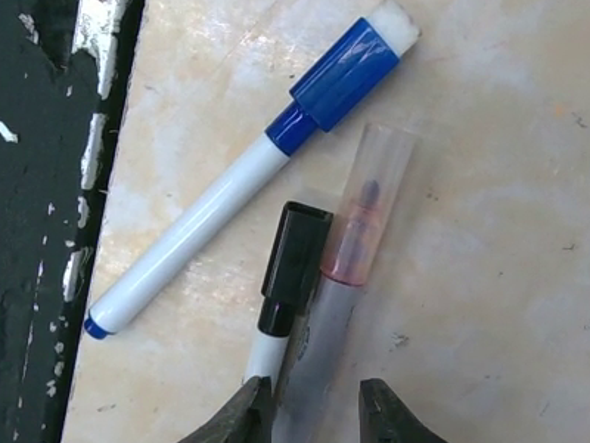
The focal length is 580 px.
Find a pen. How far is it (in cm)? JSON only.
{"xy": [369, 50], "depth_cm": 12.6}
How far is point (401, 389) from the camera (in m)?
0.163
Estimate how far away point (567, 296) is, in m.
0.153
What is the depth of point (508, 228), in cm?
14.8
